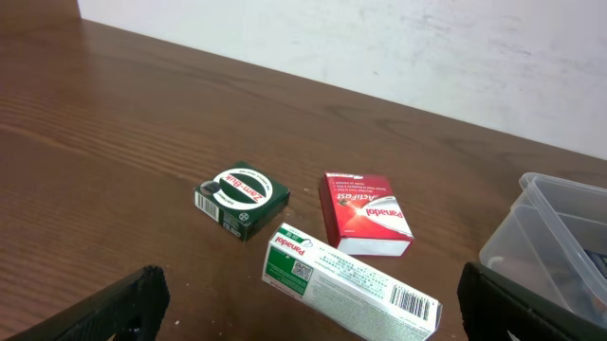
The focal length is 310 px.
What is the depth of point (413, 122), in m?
0.534
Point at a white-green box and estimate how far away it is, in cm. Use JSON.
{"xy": [372, 303], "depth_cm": 20.0}
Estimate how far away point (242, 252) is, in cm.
26.6
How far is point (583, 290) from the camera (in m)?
0.202
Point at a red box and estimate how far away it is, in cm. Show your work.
Pixel: (365, 223)
Endpoints: (324, 213), (403, 215)
Size in the image = √((403 − 324)² + (215 − 213)²) = 79 px
Actual size ≈ 7.7 cm
Depth = focal length × actual size / size in the image = 310 × 7.7 / 79 = 30.2 cm
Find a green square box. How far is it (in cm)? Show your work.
Pixel: (241, 198)
Endpoints: (215, 177), (270, 218)
Size in the image = √((270 − 215)² + (218 − 177)²) = 69 px
Actual size ≈ 6.5 cm
Depth = focal length × actual size / size in the image = 310 × 6.5 / 69 = 29.2 cm
